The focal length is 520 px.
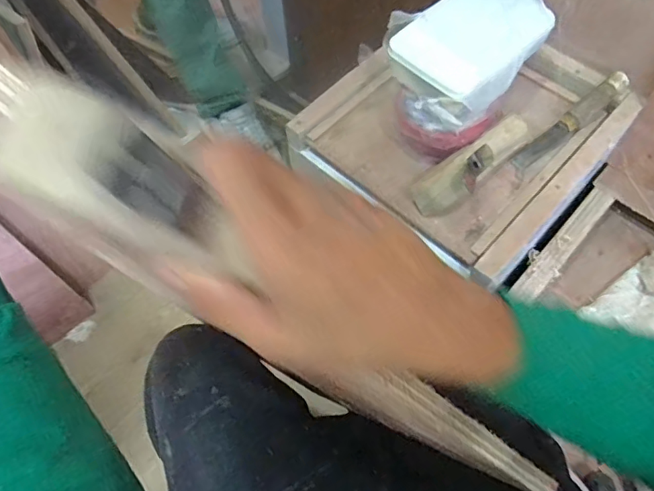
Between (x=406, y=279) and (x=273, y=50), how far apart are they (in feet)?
4.300

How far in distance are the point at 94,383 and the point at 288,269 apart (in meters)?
0.991

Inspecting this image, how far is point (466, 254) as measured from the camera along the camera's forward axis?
630mm

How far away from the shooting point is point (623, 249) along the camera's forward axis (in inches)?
32.01

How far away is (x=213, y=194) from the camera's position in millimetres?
244

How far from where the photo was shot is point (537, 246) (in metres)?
0.769

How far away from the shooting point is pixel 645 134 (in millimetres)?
751

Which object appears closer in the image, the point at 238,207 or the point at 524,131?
the point at 238,207

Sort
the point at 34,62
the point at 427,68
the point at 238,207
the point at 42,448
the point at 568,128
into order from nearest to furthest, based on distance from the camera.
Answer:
the point at 238,207, the point at 42,448, the point at 427,68, the point at 568,128, the point at 34,62

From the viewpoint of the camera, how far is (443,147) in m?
0.659

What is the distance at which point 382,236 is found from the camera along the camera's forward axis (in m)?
0.255

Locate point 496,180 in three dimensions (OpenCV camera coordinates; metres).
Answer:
(0.230, -0.087, 0.691)

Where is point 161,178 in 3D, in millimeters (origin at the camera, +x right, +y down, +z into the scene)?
(-71, -29, 226)

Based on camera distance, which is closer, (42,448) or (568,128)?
(42,448)

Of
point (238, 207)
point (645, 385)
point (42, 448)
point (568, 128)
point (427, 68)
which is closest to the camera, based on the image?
point (238, 207)

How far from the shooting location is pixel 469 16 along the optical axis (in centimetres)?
67.6

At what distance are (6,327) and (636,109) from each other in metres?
0.795

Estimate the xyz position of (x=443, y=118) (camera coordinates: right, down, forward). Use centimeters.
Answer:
(14.8, -16.0, 64.9)

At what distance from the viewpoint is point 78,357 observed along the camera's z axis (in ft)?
3.703

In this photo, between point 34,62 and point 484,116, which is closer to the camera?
point 484,116

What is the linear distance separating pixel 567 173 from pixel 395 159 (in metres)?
0.253

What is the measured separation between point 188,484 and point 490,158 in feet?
1.718

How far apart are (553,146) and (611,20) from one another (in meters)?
0.181
